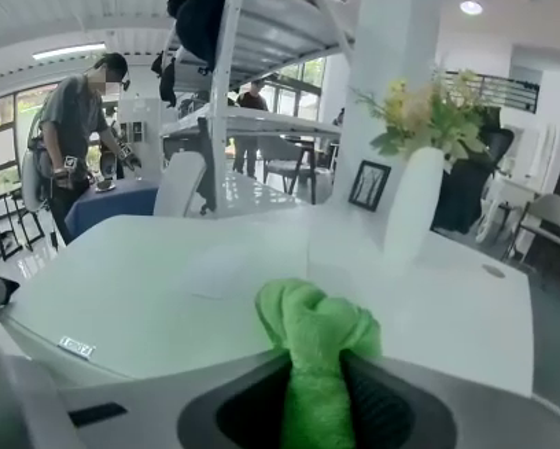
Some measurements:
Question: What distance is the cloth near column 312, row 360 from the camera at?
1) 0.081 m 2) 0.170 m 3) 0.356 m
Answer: 1

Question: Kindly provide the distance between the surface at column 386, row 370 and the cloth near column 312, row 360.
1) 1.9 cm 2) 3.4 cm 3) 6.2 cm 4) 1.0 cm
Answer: 2

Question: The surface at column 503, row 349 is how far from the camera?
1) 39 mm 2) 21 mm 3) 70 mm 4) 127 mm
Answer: 4

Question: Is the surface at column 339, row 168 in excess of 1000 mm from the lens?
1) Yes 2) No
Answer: 2

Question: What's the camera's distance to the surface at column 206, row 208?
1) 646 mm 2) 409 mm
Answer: 1

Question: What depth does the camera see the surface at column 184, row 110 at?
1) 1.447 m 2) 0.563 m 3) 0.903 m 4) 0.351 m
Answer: 1

